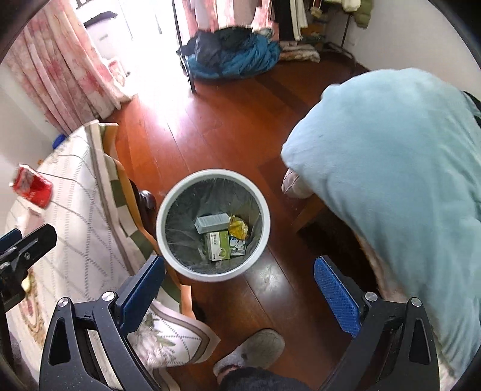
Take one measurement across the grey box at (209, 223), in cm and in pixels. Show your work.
Physical span ≈ 10.8 cm
Opposite edges: (195, 226), (230, 220)
Apparent span = √((230 - 195)² + (226 - 220)²) = 36 px
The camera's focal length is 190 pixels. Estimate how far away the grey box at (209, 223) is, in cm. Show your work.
Distance from the camera = focal length × physical span / apparent span = 190 × 10.8 / 36 = 57.0 cm
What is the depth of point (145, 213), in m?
0.633
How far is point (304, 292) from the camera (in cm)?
54.7
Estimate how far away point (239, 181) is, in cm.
41.4
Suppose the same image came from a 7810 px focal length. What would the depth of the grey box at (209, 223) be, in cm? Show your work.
Distance from the camera = focal length × physical span / apparent span = 7810 × 10.8 / 36 = 2343.0 cm
